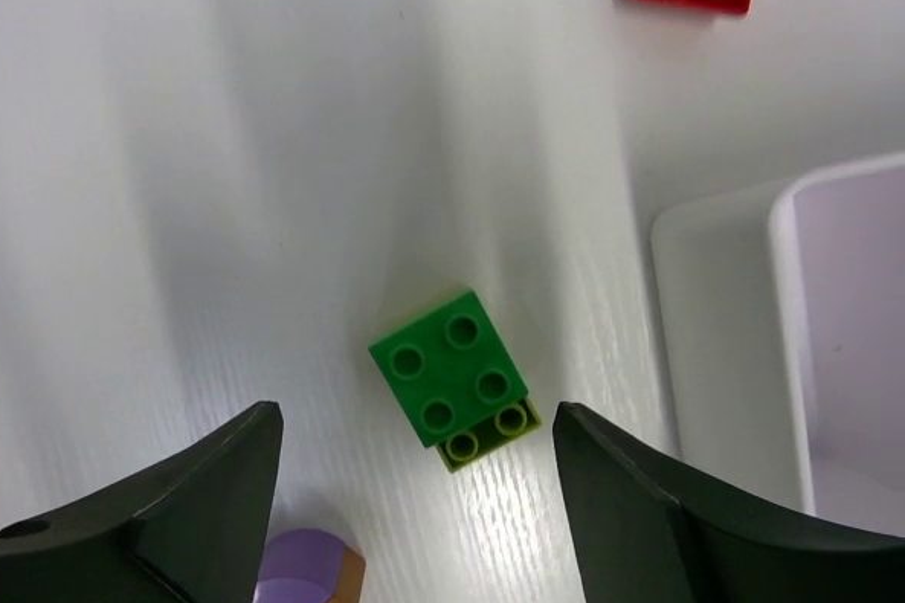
The distance from the fingertips to the green studded plastic brick located at [449, 370] is 0.016 m.
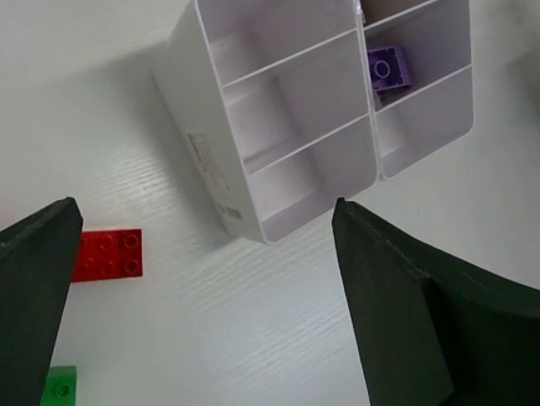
The distance from the fingertips to the purple brick located at [388, 60] is 0.278 m.
